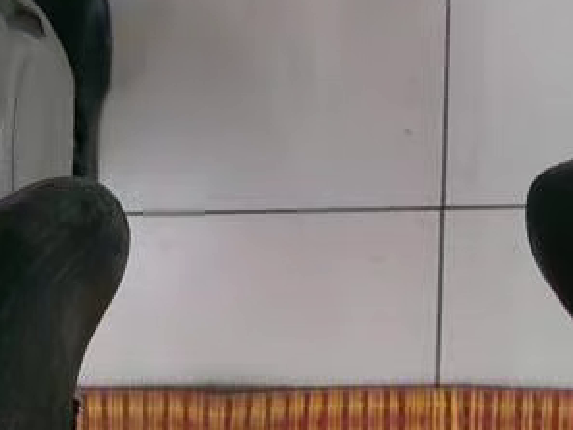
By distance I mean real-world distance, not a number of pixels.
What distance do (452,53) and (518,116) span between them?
7.8 cm

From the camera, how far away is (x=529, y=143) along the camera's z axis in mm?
653

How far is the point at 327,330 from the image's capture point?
668 millimetres

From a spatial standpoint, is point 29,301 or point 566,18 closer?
point 29,301

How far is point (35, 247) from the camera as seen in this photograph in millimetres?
77

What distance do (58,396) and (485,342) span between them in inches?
24.88

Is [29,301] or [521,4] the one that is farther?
[521,4]

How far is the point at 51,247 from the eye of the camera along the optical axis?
0.260 feet

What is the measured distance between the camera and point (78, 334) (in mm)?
88

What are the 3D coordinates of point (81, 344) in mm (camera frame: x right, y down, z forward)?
(-24, 15, 92)

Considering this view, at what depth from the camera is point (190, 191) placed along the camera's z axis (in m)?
0.628

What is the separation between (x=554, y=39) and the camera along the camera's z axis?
0.631m

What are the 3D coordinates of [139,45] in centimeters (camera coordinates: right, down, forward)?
(-11.5, -13.3, 59.8)

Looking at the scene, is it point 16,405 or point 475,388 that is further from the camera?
point 475,388

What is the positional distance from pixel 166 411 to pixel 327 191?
224 mm

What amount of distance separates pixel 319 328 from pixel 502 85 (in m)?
0.252

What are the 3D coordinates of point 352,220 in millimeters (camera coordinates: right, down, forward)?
(54, 3, 657)

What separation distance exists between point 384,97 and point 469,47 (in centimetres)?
8.1

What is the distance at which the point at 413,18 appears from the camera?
615mm

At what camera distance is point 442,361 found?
2.222 feet

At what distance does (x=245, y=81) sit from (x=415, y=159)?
0.499 feet
